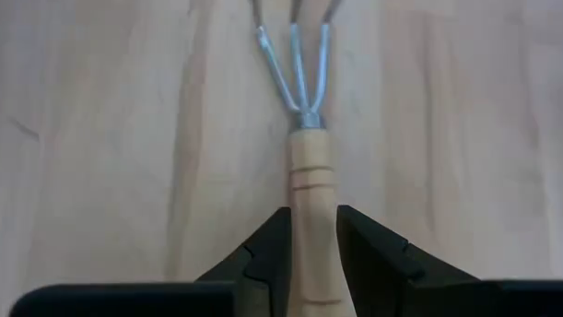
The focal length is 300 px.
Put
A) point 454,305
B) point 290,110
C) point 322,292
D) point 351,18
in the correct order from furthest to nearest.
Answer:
point 351,18, point 290,110, point 322,292, point 454,305

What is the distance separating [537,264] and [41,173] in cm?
24.0

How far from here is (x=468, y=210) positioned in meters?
0.15

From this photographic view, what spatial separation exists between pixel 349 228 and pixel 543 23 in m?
0.21

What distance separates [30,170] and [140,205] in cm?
4.3

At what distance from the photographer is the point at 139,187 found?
12.3 centimetres

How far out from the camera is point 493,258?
151 millimetres

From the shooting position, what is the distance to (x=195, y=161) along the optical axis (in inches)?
5.12

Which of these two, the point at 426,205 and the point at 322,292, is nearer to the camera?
the point at 322,292

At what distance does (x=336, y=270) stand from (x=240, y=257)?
6.2 centimetres

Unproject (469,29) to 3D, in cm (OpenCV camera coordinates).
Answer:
(11.2, -7.7, 17.7)

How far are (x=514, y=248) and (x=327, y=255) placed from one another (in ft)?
0.37

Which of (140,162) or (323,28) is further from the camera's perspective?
(323,28)

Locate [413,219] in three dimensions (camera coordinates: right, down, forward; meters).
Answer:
(0.065, 0.030, 0.146)

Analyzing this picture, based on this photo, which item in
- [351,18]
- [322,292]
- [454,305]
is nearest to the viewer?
[454,305]

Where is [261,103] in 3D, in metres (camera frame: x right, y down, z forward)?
(-0.010, -0.026, 0.141)

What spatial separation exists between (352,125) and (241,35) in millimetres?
70

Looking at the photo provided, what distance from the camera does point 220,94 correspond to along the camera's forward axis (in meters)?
0.14

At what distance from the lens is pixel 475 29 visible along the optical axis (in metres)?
0.18

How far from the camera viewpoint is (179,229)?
123 mm

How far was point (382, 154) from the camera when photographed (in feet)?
0.49

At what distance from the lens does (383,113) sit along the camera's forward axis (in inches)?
6.05

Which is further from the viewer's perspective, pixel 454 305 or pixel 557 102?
pixel 557 102
